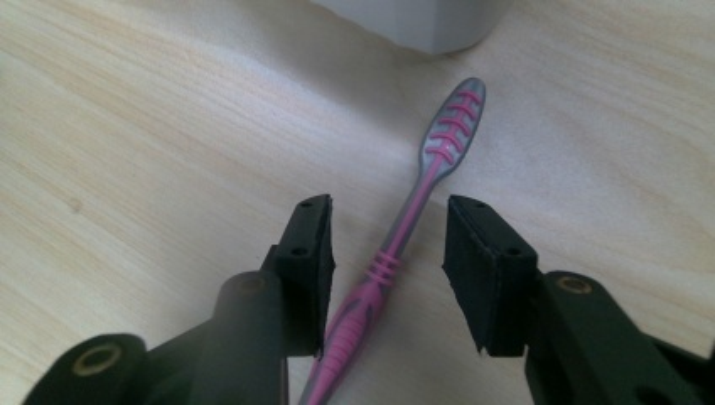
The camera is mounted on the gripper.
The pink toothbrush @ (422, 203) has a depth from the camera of 4 in.
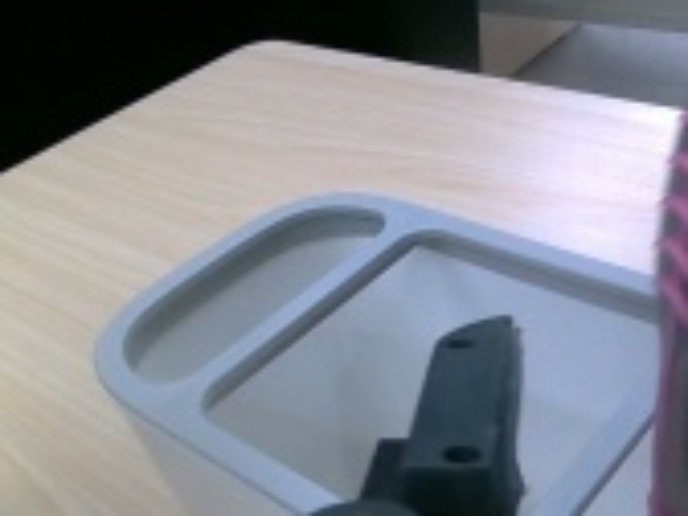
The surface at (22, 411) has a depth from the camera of 15 in.
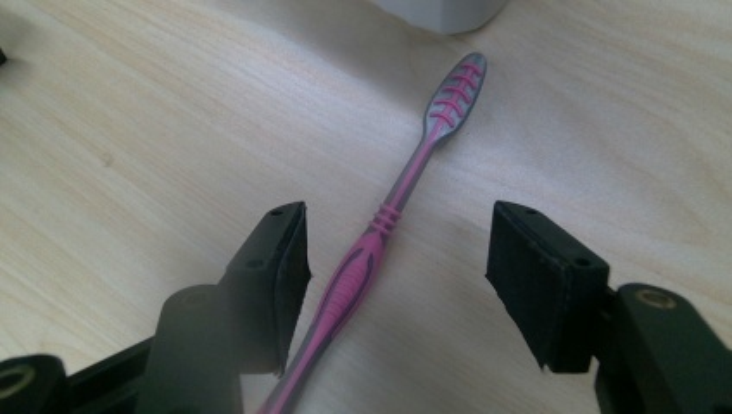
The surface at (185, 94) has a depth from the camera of 6 in.
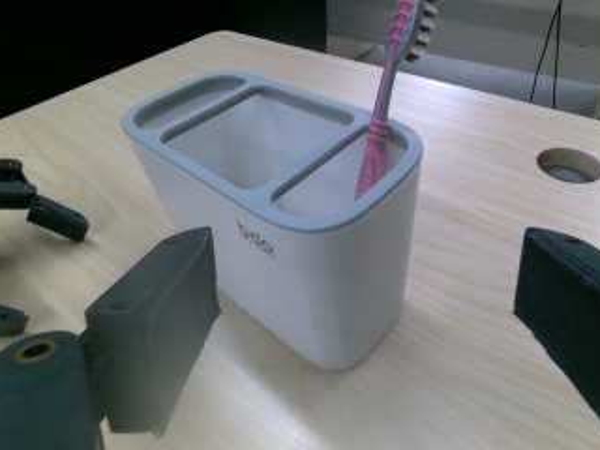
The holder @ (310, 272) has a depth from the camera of 6 in.
